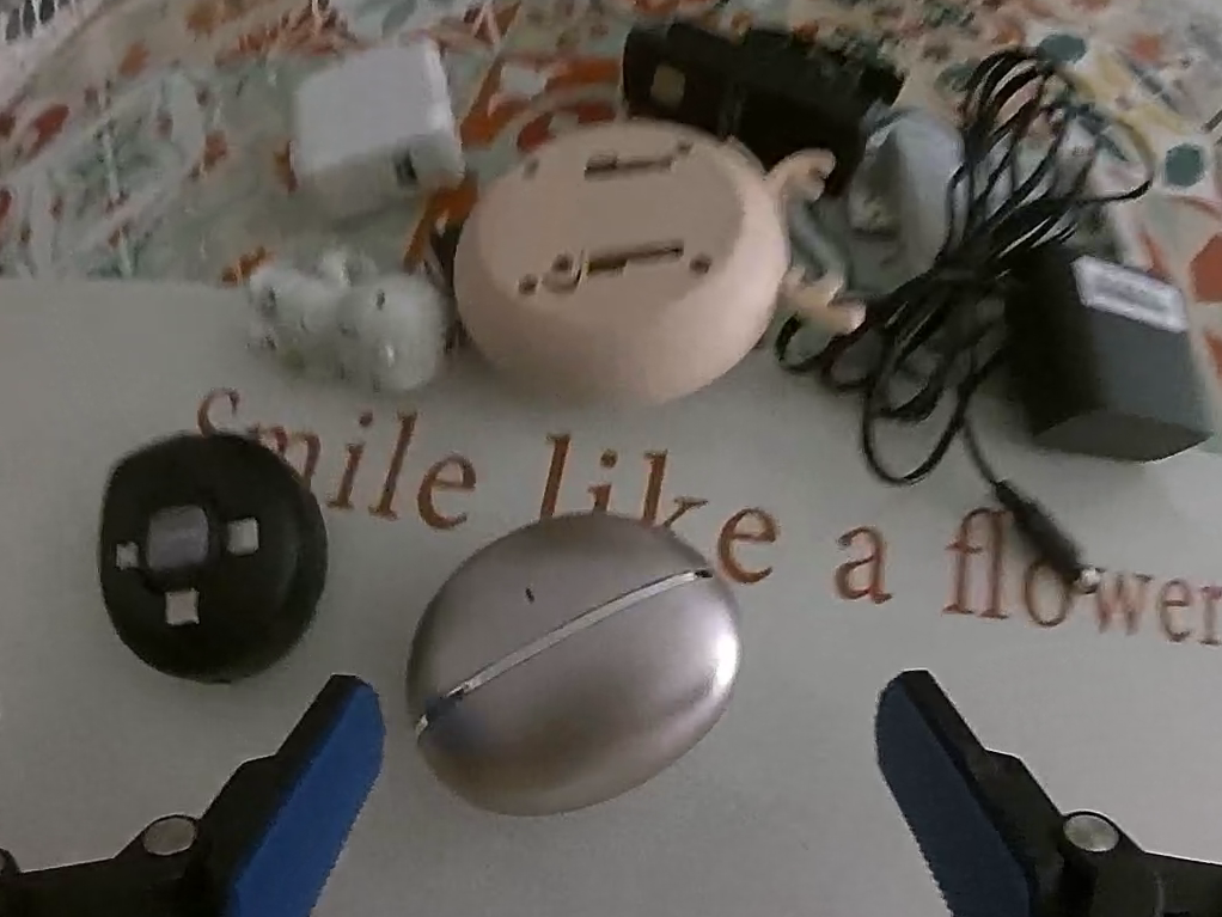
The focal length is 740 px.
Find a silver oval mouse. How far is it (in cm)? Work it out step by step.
Location: (573, 659)
Opposite edges: (408, 702), (737, 620)
Size in pixels = sqrt((737 - 408)^2 + (702 - 620)^2) = 339 px
True size ≈ 6.0 cm
Distance from the camera = focal length * true size / size in pixels = 740 * 6.0 / 339 = 13.1 cm
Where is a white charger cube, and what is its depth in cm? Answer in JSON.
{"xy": [374, 130], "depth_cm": 16.2}
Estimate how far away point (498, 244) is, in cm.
14.3
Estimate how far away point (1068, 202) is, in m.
0.14
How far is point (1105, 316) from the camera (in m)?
0.14
